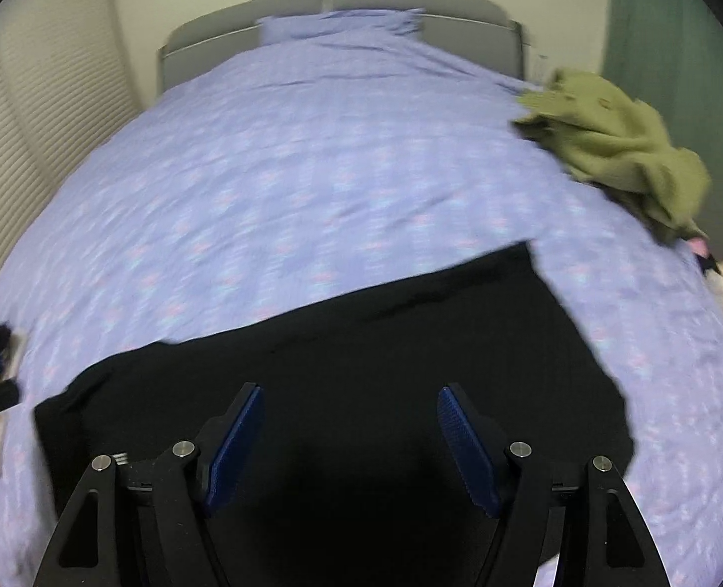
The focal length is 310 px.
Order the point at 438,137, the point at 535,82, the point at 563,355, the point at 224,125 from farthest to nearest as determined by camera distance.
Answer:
the point at 535,82, the point at 224,125, the point at 438,137, the point at 563,355

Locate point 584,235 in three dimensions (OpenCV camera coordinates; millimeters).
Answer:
(314, -85, 348)

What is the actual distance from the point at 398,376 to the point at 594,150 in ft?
1.88

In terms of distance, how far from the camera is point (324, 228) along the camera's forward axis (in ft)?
1.14

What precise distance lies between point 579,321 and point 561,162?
0.40m

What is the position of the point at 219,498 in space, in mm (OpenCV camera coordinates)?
(-36, 52, 59)

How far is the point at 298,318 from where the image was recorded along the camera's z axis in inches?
10.31

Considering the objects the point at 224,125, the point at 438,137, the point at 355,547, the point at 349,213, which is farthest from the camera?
the point at 224,125

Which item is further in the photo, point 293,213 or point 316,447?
point 293,213

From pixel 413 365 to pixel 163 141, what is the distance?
0.79 m

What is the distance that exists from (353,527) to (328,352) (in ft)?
0.45

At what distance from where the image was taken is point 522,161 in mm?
458

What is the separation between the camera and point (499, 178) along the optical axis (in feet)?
1.36

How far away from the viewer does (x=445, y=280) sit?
0.940ft

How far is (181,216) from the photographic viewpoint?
0.37m

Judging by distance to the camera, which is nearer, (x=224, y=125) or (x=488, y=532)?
(x=488, y=532)

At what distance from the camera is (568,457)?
0.18 metres

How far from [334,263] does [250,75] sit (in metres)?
0.95

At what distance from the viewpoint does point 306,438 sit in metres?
0.20

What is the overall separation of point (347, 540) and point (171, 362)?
205mm

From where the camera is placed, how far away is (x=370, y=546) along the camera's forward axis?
0.15 metres

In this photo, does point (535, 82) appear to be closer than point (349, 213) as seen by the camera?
No

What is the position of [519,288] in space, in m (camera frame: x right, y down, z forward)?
(0.158, -0.006, 0.281)
